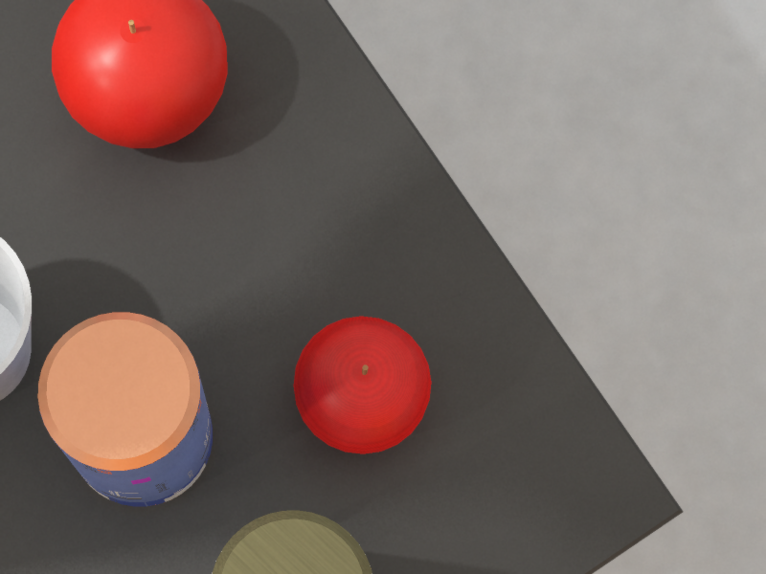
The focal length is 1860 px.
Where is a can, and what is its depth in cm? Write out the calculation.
Pixel: (127, 408)
Opposite edges: (67, 457), (193, 358)
Span in the image = sqrt((193 - 67)^2 + (457 - 358)^2) = 160 px
Physical span ≈ 6.5 cm
Depth = focal length * physical span / span in the image = 1860 * 6.5 / 160 = 75.6 cm
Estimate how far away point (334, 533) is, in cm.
74.5
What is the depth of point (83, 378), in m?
0.76
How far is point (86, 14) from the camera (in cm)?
84.9
